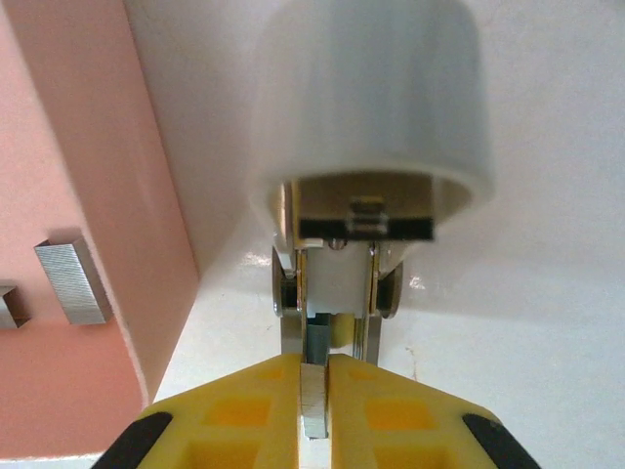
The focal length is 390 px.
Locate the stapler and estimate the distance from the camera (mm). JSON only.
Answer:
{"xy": [371, 128], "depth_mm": 62}

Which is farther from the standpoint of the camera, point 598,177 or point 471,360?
point 471,360

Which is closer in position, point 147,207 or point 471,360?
point 147,207

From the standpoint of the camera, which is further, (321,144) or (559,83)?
(559,83)

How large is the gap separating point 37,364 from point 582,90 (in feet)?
0.51

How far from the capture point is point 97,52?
2.75 inches

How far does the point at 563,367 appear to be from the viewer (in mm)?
111

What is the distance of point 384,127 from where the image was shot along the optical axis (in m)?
0.06

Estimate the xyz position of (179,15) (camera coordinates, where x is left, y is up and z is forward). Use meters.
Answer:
(0.030, 0.050, 0.086)

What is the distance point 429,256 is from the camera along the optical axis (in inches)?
4.03

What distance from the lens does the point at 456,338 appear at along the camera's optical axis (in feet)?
0.36

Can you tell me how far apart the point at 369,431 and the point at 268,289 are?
0.192 feet

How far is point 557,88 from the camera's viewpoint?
8.4 centimetres

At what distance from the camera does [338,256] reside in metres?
0.08

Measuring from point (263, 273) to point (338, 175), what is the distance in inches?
2.16

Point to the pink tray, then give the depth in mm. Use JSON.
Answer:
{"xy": [89, 195], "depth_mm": 61}

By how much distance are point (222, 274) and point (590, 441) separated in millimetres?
126

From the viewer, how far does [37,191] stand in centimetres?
10.6

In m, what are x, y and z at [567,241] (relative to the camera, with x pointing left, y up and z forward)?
(-0.065, -0.002, 0.097)
